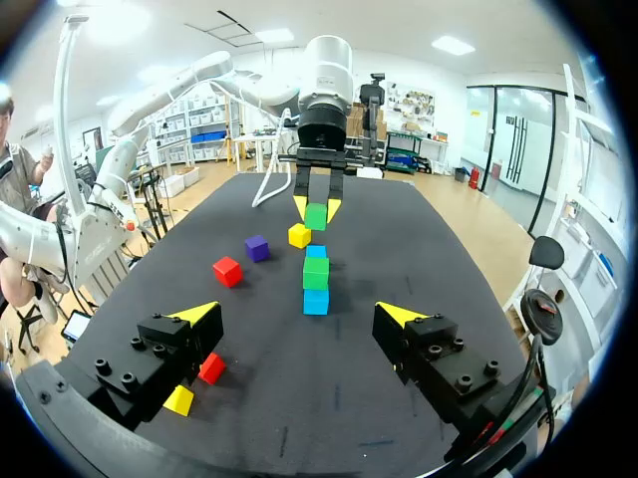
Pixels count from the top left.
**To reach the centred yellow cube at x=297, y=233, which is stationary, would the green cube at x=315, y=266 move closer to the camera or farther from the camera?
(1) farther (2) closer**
1

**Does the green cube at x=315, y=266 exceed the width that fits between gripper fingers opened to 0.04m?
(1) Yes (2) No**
2

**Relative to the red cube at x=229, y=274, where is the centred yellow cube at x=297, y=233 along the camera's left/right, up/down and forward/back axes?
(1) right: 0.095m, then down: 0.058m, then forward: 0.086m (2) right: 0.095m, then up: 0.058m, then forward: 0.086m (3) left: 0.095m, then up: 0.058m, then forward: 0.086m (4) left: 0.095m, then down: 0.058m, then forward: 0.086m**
2

